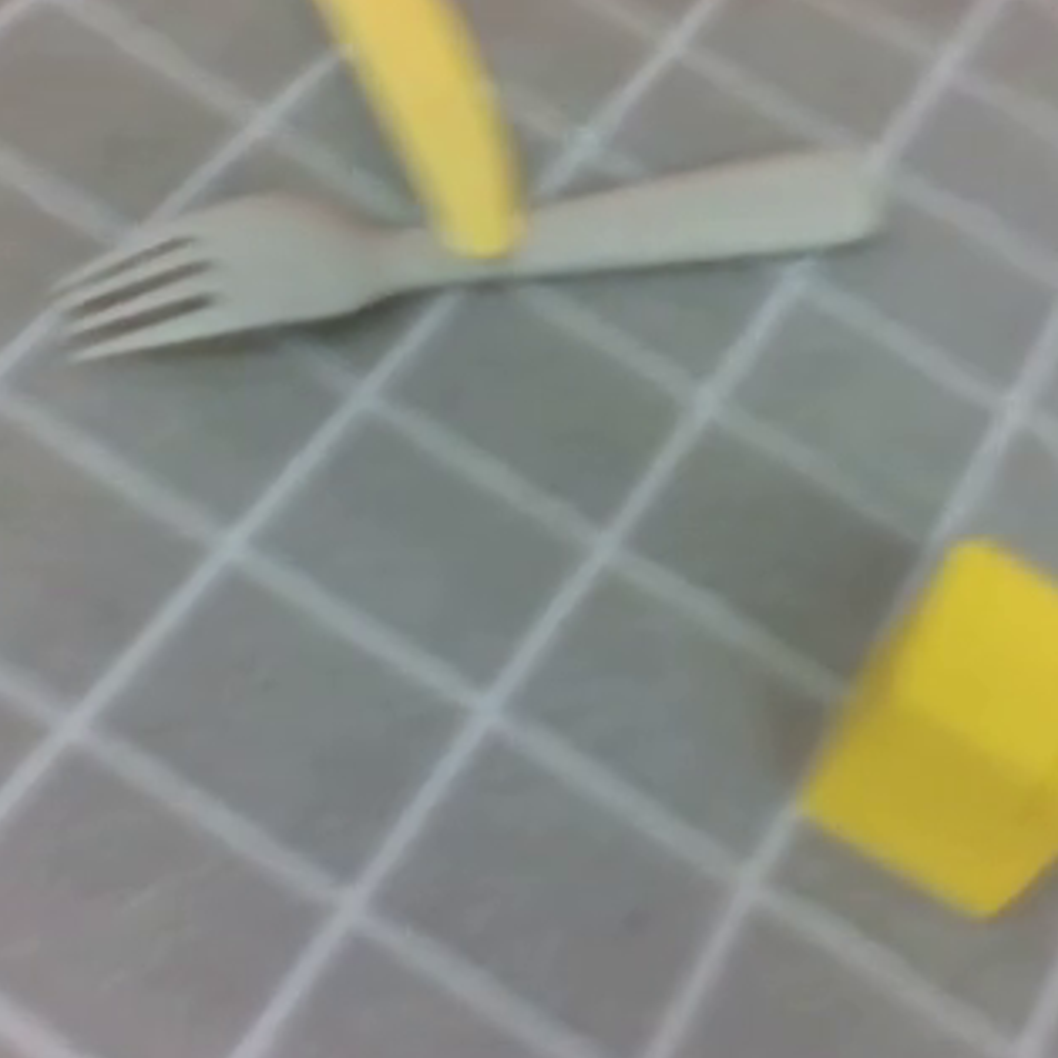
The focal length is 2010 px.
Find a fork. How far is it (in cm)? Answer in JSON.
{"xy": [243, 267], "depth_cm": 32.7}
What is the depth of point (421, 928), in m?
0.287
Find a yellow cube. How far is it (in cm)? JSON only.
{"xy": [975, 757], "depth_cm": 29.0}
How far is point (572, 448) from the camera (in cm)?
34.2
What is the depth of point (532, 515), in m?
0.331
